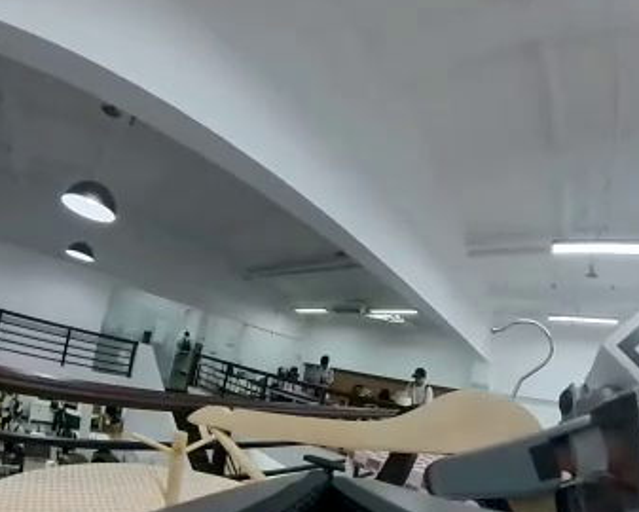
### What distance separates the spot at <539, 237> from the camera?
372.3 centimeters

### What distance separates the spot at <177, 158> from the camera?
398.4 centimeters

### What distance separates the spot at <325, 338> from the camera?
741.0 centimeters

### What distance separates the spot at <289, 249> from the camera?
614.0 centimeters

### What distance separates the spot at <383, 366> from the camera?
630.7 centimeters

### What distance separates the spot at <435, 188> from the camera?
363.6 centimeters

